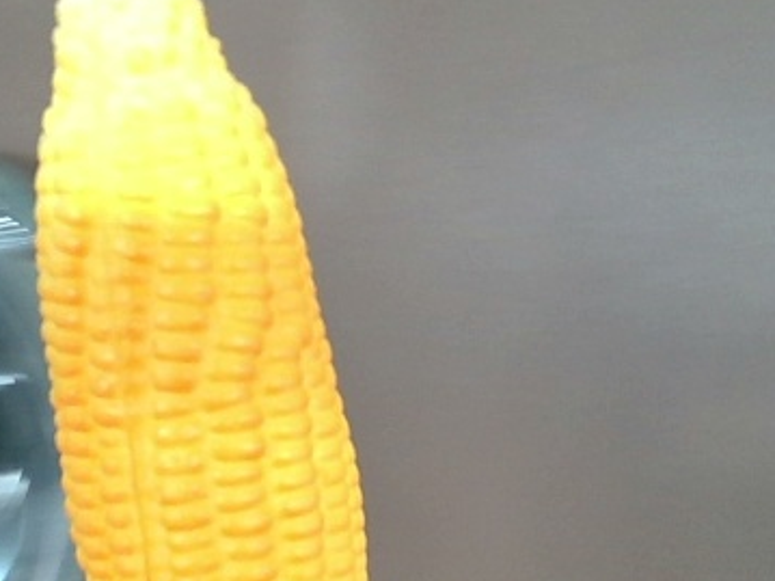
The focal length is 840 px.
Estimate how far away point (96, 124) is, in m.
0.120
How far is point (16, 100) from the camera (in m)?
0.393
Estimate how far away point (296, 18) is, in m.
0.388
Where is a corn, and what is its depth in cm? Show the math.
Pixel: (201, 428)
Opposite edges: (57, 411), (330, 367)
Apparent span = sqrt((330 - 57)**2 + (411 - 367)**2) = 277 px
True span ~ 4.3 cm
Distance = focal length * true span / apparent span = 840 * 4.3 / 277 = 13.0 cm
